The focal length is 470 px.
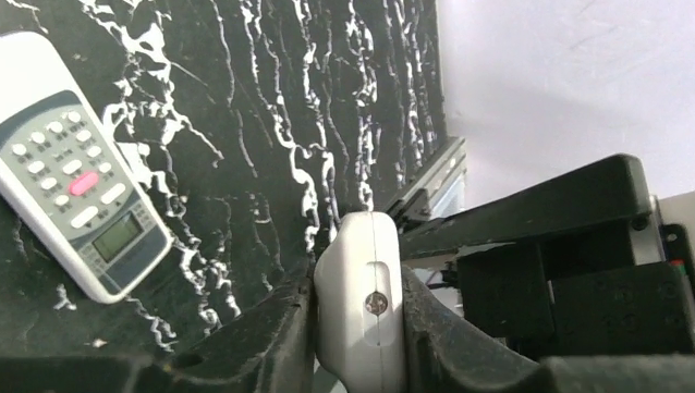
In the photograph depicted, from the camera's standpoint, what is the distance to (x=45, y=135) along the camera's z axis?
0.714ft

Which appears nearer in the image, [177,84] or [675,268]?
[675,268]

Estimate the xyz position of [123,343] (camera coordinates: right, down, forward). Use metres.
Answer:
(-0.132, 0.087, 0.279)

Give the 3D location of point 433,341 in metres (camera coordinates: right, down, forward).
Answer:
(0.015, 0.026, 0.082)

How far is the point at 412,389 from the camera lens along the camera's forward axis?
0.314 ft

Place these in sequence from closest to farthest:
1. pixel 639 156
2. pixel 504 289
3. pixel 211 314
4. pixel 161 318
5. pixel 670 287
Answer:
pixel 670 287 < pixel 504 289 < pixel 161 318 < pixel 211 314 < pixel 639 156

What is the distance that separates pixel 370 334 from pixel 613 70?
0.69m

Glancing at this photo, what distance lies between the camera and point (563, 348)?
179 millimetres

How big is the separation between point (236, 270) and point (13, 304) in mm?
153

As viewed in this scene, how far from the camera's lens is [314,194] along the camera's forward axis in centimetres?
44.3

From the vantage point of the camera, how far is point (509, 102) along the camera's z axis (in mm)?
752

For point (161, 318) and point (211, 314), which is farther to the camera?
point (211, 314)

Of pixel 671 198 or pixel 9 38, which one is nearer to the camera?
pixel 671 198

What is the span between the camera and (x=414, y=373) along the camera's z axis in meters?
0.09

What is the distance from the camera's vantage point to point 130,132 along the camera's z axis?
0.896 ft

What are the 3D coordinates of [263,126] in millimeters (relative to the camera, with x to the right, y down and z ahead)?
(-66, -54, 373)

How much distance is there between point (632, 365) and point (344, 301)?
8.4 centimetres

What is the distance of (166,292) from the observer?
303 mm

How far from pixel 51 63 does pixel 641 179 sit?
24.9 cm

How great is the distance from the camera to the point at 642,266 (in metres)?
0.16

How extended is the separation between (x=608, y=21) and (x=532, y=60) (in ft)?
0.37

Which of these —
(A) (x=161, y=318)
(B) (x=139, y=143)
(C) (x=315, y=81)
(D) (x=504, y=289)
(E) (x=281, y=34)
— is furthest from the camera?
(C) (x=315, y=81)

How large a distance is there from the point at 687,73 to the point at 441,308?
697 mm
